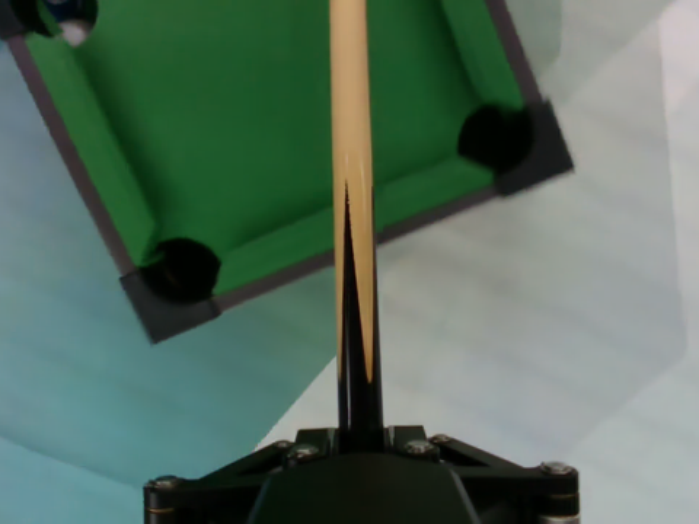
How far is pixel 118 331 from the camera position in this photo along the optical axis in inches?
16.55

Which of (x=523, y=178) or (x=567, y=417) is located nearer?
(x=523, y=178)

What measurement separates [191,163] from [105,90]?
0.056m

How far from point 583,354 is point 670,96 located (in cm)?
16.3

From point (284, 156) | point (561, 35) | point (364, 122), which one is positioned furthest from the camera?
point (561, 35)

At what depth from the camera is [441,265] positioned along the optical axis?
1.333ft

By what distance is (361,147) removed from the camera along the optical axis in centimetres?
18.2

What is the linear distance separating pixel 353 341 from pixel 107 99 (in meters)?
0.239

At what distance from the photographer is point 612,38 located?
1.258 feet

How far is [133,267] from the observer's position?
33.9cm

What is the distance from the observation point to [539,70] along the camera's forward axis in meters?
0.388

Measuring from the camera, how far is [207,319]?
1.118ft

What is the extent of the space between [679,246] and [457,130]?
16.7cm

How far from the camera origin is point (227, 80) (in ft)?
1.125

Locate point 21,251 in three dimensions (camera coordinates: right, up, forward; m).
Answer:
(-0.204, 0.007, 0.416)

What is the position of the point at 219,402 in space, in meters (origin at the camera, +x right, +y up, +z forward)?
(-0.084, -0.091, 0.425)

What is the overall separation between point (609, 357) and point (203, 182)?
26.9 cm

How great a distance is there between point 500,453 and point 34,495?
308mm

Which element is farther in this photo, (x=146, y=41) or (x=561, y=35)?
(x=561, y=35)

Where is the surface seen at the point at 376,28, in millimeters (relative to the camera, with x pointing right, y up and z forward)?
(14, 118, 335)

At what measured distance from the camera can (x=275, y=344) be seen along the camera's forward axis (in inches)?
16.45

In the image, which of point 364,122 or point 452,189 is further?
point 452,189

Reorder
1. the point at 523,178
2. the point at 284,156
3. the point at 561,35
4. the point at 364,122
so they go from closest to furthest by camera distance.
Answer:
the point at 364,122, the point at 523,178, the point at 284,156, the point at 561,35
